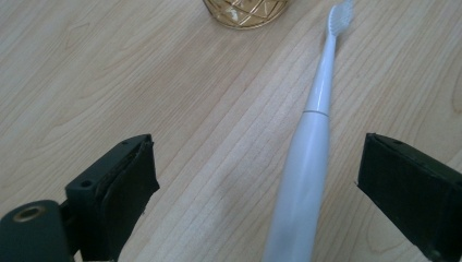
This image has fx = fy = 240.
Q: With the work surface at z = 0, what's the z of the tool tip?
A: roughly 4.7 centimeters
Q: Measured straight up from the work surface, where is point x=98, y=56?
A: roughly 0.0 centimeters
